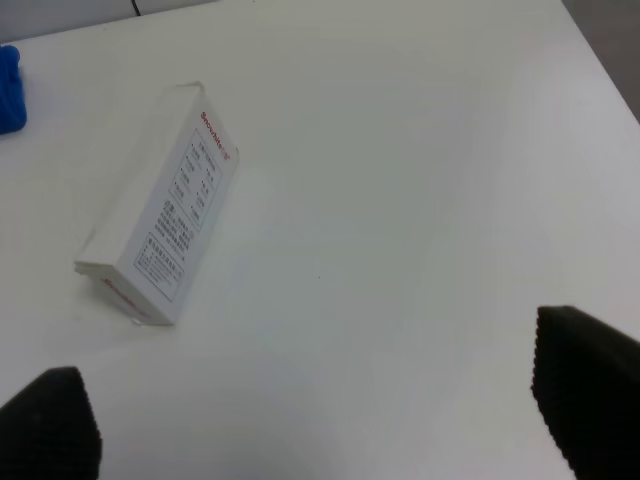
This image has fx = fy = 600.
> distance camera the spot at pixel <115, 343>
392 millimetres
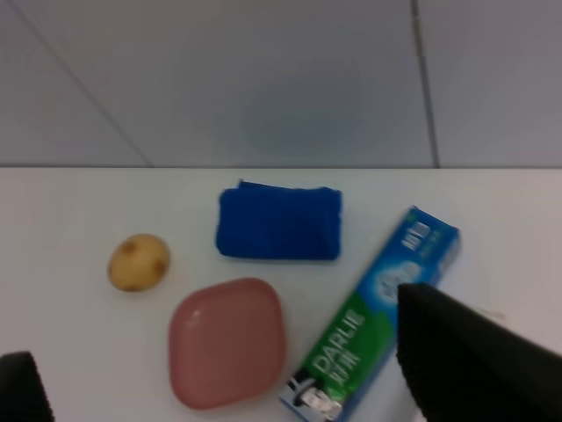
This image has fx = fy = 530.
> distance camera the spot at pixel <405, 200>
664 millimetres
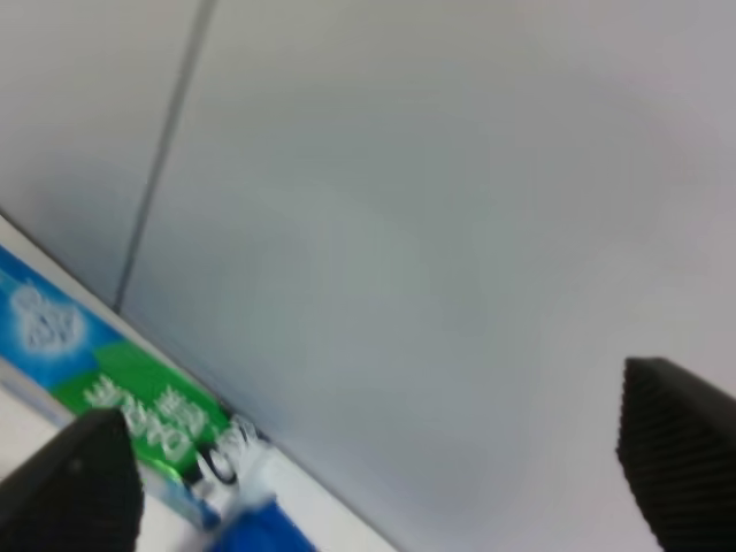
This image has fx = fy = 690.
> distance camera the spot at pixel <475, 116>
250 millimetres
